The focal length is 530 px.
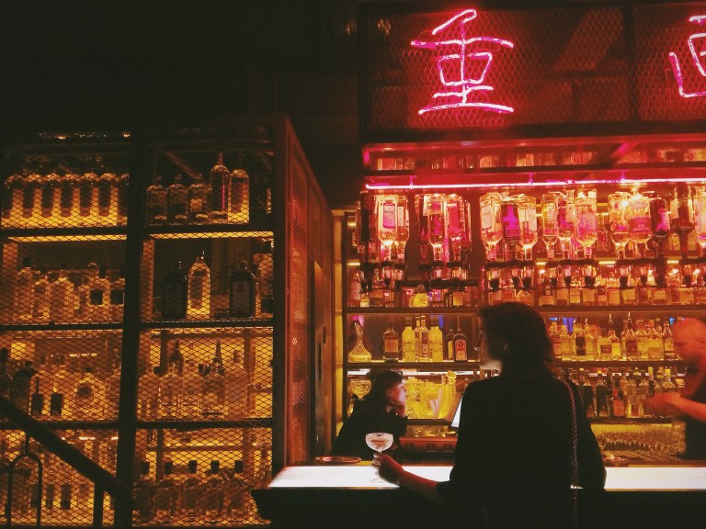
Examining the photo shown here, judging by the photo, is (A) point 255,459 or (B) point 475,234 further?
(B) point 475,234

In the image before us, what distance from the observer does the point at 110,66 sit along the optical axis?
9.82 ft

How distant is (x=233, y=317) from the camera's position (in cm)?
281

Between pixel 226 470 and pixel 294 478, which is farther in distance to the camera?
pixel 226 470

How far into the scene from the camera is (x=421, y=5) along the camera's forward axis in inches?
113

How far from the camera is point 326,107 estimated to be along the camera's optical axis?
4352mm

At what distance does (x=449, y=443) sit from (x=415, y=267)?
2392mm

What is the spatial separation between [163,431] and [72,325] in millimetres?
765

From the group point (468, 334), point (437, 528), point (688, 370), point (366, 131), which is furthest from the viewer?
point (468, 334)

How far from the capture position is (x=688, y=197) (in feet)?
10.3

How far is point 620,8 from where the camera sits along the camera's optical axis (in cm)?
294

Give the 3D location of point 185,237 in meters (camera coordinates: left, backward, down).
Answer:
(0.97, -3.06, -0.16)

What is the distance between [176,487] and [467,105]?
251 centimetres

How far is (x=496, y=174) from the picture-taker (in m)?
2.96

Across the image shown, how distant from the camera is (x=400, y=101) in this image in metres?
2.84

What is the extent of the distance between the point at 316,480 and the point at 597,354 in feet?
10.6

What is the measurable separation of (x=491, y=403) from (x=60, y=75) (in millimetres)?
2980

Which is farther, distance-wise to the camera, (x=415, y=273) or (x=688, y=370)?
(x=415, y=273)

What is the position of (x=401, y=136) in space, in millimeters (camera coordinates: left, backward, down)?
(-251, -2762, -667)

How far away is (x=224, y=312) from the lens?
2.86 meters

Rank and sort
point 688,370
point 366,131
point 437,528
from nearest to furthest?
point 437,528 < point 366,131 < point 688,370

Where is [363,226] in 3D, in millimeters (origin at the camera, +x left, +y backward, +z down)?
(-60, -3020, -217)

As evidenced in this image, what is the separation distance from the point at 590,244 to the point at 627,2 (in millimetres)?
1342
